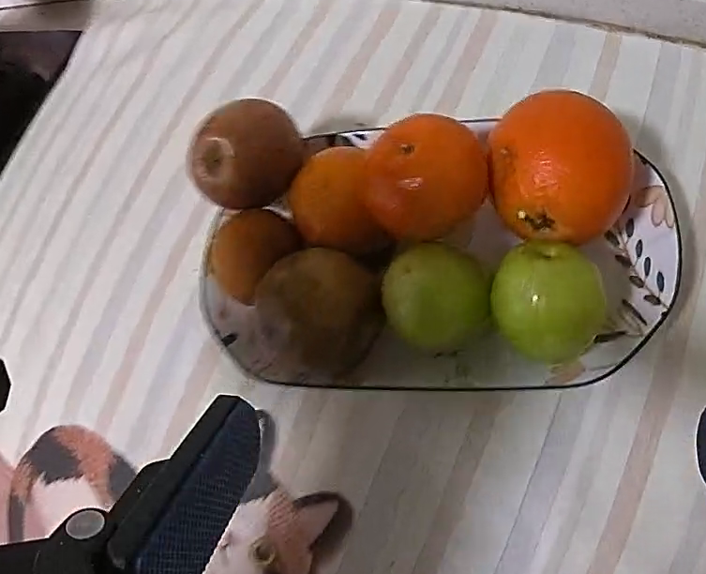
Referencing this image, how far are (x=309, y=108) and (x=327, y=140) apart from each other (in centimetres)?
6.8

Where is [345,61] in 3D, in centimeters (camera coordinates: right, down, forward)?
(-1.0, -17.1, 42.1)

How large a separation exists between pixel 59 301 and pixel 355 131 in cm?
28.5

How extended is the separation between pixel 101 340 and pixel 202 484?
352 mm

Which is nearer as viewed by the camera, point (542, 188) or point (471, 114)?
point (542, 188)

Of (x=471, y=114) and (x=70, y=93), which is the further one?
(x=70, y=93)

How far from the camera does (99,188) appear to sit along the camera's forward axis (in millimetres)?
468

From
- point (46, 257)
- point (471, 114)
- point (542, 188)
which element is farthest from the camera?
point (46, 257)

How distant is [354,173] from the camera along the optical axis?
0.308 m

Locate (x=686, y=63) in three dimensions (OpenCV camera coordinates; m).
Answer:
(0.220, -0.151, 0.322)

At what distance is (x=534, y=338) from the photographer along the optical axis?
0.251m

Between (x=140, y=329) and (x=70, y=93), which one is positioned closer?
(x=140, y=329)

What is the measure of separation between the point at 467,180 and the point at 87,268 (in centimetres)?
32.7

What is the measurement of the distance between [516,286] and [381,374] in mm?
87

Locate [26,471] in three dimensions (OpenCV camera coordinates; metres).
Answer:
(-0.269, 0.148, 0.398)

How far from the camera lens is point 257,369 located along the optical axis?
1.062 feet

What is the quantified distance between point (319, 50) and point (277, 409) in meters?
0.275

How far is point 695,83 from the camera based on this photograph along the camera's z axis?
0.316m

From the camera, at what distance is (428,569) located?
0.280m

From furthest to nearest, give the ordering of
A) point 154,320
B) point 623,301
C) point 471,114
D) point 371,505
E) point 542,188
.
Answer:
point 154,320, point 471,114, point 371,505, point 623,301, point 542,188

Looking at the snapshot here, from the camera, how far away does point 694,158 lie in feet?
0.989

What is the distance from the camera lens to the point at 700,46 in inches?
12.90

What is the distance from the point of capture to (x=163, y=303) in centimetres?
39.8
